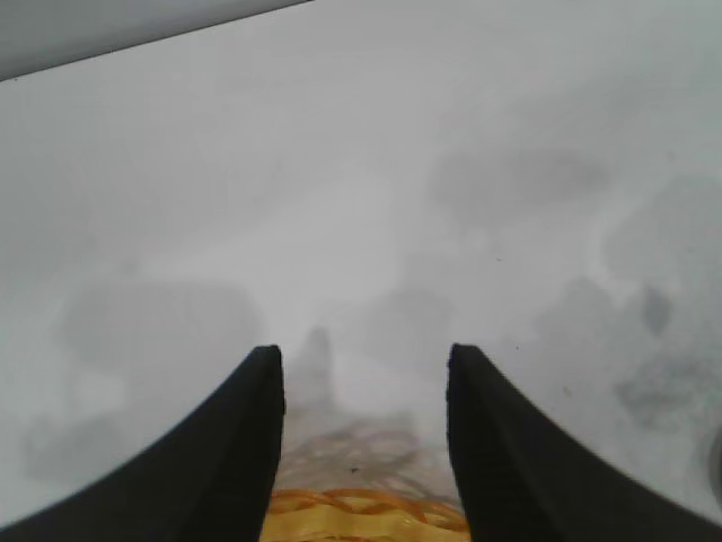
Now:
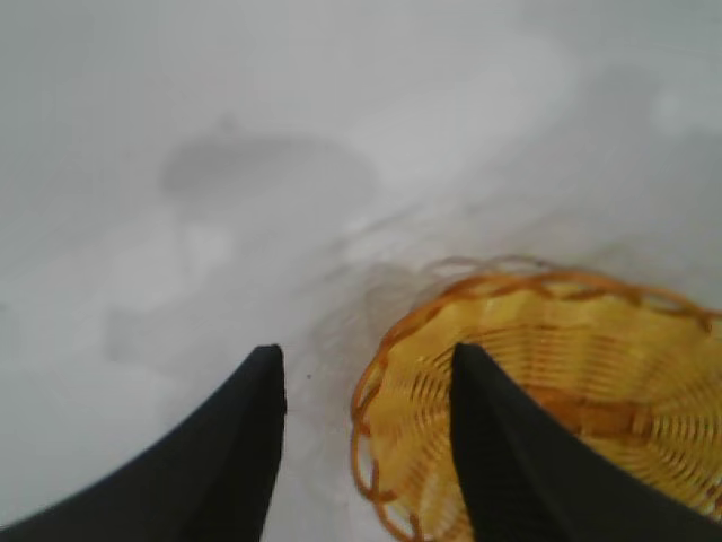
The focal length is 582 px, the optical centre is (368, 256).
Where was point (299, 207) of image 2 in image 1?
[114, 415]
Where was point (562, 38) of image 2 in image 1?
[367, 276]
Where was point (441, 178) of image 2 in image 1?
hidden
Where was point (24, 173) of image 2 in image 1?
out of view
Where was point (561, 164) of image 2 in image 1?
[364, 382]
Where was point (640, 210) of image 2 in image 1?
[431, 427]
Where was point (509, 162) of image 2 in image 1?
[318, 378]
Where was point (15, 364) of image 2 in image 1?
out of view
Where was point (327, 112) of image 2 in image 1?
[154, 326]
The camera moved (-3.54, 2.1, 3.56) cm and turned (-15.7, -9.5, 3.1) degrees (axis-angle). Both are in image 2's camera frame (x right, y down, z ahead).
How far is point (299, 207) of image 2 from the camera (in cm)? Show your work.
Same point in image 1: (114, 415)
Lens distortion: small
Without the rotation = (114, 415) rotated by (15.7, 9.5, -3.1) degrees = (233, 257)
Shift in x = 233 − 299 = -66 px
Pixels from centre = 233 − 368 = -135 px
Depth = (focal length × move right − pixels from centre × move ahead) / shift = (582 × (-3.54) − (-135) × 3.56) / (-66) = (-2060.28 − (-480.6)) / (-66) = -1579.68 / (-66) = 23.9 cm
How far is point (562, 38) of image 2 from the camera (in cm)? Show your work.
Same point in image 1: (367, 276)
Lens distortion: small
Without the rotation = (367, 276) rotated by (15.7, 9.5, -3.1) degrees = (463, 110)
Shift in x = 463 − 562 = -99 px
Pixels from centre = 463 − 368 = 95 px
Depth = (focal length × move right − pixels from centre × move ahead) / shift = (582 × (-3.54) − 95 × 3.56) / (-99) = (-2060.28 − 338.2) / (-99) = -2398.48 / (-99) = 24.2 cm
